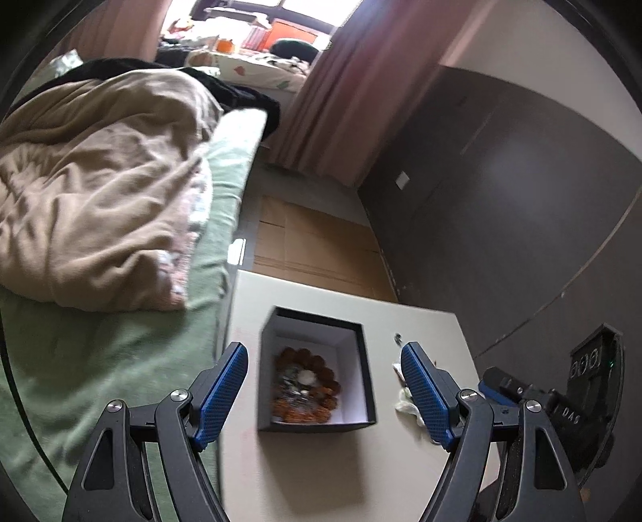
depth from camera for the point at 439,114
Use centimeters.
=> Somewhere near 100.9 cm.
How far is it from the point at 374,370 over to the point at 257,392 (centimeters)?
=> About 16.0 cm, straight-line.
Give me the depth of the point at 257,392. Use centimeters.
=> Around 22.3 cm.
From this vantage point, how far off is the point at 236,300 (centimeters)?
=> About 28.4 cm.
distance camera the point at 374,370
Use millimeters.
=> The depth is 309 mm.
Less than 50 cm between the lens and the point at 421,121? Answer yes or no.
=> No
